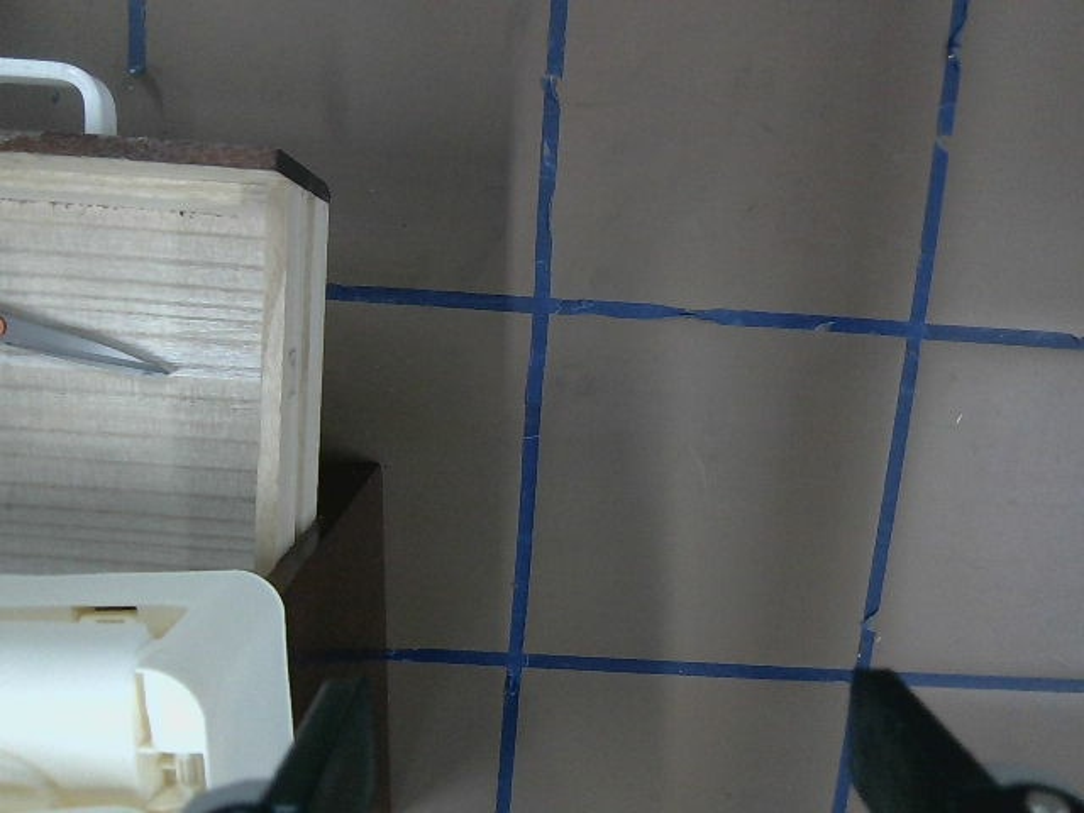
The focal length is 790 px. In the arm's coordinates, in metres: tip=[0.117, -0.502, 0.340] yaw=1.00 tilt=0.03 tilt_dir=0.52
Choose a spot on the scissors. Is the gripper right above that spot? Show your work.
Scissors: at (21, 331)
Going straight down, the gripper lands at: (552, 430)
Offset right in the image ~ -0.253 m
Offset up in the image ~ 0.072 m
Image right, in the arm's axes = (cos(yaw), sin(yaw)) = (cos(1.00), sin(1.00)) = (0.540, 0.841)
Image up, in the arm's axes = (-sin(yaw), cos(yaw)) = (-0.841, 0.540)
Move = offset right * image right + offset up * image up = -0.253 * (0.540, 0.841) + 0.072 * (-0.841, 0.540) = (-0.197, -0.174) m
Goal = tip + move = (0.117, -0.502) + (-0.197, -0.174) = (-0.080, -0.676) m
Distance to move = sqrt((-0.197)**2 + (-0.174)**2) = 0.263 m
Lined up (within 0.02 m)? 0.263 >= 0.02, so no
